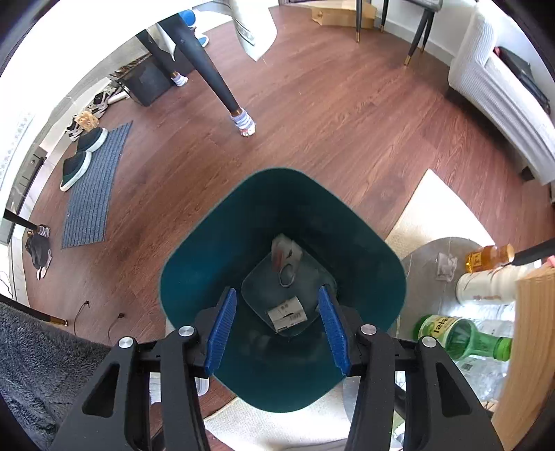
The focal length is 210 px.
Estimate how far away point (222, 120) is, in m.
0.622
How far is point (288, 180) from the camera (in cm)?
24.2
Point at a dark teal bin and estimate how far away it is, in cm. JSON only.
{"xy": [243, 215], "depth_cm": 27.7}
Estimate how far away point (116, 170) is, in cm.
63.3
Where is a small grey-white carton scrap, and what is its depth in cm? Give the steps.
Position in the image: (288, 314)
Endpoints: (271, 321), (303, 307)
Apparent size = √((303 − 271)² + (321 − 307)²) = 35 px
True size ≈ 7.4 cm
Distance = focal length × true size / apparent size = 210 × 7.4 / 35 = 44.4 cm
